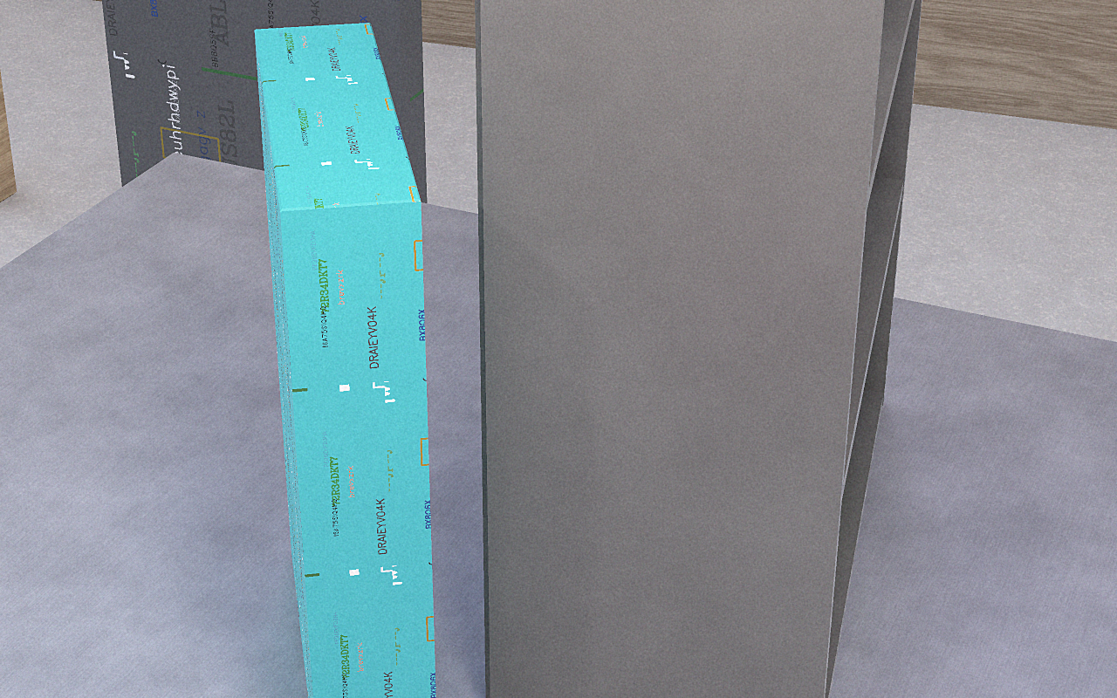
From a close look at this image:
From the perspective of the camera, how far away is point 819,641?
3.015 ft

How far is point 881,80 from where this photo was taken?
3.050 feet

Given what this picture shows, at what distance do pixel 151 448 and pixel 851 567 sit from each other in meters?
0.409

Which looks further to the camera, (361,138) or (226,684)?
(226,684)

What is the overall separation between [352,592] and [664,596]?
0.141 m

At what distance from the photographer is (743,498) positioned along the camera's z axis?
2.926ft

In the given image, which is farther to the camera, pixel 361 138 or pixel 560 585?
pixel 560 585

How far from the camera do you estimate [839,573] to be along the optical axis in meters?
1.077

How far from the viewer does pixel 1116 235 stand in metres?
3.414

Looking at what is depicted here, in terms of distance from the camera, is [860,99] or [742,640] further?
[742,640]

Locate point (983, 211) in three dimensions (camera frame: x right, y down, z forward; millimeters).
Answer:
(714, -231, 3490)

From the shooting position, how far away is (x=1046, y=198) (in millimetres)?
3536

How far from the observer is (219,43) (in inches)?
106.37

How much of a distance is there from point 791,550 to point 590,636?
0.354 feet

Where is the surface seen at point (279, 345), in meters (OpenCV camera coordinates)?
(-0.132, -0.001, 0.983)

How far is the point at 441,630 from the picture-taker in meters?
1.049

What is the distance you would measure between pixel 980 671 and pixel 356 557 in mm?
334
